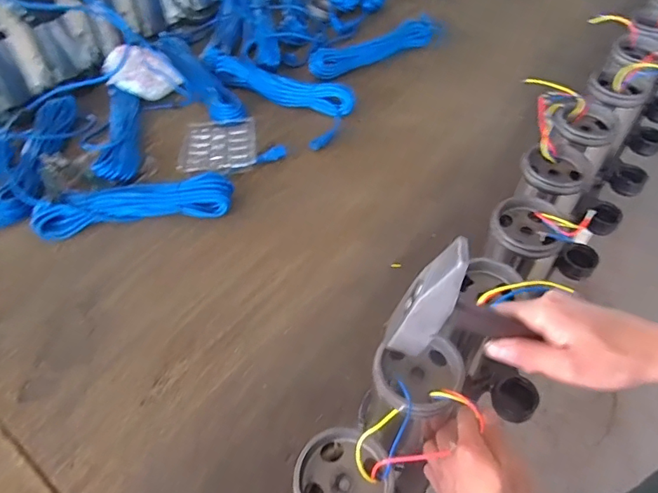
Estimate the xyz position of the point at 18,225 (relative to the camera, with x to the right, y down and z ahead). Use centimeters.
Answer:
(-56.5, -3.8, 85.2)

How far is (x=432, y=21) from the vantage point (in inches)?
49.33

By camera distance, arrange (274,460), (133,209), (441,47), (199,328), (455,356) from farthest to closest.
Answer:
1. (441,47)
2. (133,209)
3. (199,328)
4. (274,460)
5. (455,356)

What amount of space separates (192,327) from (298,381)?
0.189 m

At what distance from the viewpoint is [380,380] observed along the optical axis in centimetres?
46.9

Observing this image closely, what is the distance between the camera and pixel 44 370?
67.6 cm

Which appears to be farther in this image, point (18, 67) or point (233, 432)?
point (18, 67)

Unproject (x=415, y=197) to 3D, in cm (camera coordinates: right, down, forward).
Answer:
(16.8, -9.5, 91.1)

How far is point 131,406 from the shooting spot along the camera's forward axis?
646 mm

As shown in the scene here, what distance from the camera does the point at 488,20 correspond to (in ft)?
4.357

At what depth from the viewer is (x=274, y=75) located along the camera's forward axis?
3.571 ft

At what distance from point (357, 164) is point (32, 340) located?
0.650 metres

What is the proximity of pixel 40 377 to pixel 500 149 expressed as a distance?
0.883 m

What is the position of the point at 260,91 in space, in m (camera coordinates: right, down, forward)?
(-0.160, -0.362, 1.094)

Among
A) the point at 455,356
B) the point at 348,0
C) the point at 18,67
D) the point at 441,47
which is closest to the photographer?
the point at 455,356

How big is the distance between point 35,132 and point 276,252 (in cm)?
59.0

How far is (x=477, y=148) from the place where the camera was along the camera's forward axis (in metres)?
0.956

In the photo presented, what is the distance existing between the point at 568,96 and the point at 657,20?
1.500ft

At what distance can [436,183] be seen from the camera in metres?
0.930

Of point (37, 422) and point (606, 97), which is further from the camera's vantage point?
point (606, 97)

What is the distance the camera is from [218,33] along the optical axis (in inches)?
51.17

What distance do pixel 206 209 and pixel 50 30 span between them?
1.994 ft
